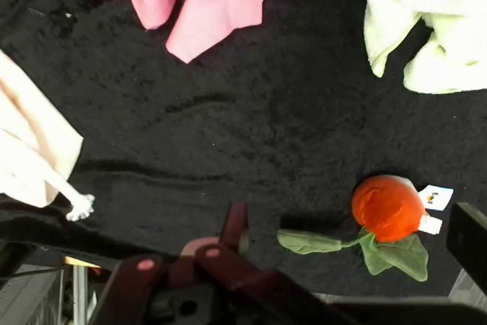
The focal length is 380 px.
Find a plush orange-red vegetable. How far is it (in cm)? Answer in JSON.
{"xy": [387, 205], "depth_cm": 45.0}
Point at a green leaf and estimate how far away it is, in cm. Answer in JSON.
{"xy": [303, 242], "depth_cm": 48.8}
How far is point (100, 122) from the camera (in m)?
0.428
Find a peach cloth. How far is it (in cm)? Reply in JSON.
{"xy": [14, 139], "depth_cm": 37.6}
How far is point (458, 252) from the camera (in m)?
0.152
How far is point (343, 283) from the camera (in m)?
0.560
